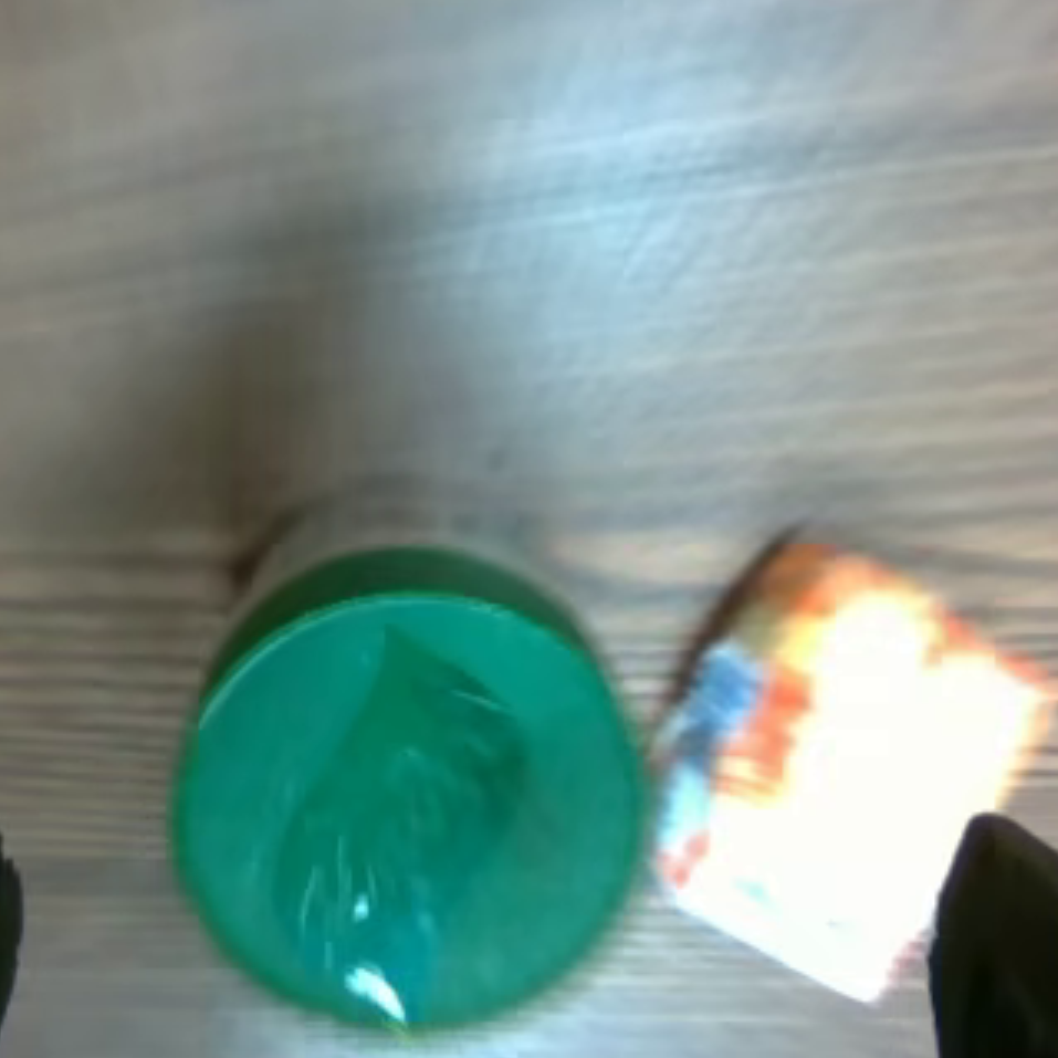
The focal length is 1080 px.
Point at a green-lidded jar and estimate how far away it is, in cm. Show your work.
Pixel: (406, 820)
Edge pixels: (204, 708), (642, 841)
Apparent size = sqrt((642 - 204)**2 + (841 - 708)**2) = 458 px
Physical size ~ 6.0 cm
Depth = focal length * physical size / apparent size = 1080 * 6.0 / 458 = 14.1 cm
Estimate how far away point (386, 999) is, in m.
0.14
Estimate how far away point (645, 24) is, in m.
0.20
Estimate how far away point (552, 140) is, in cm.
20.8
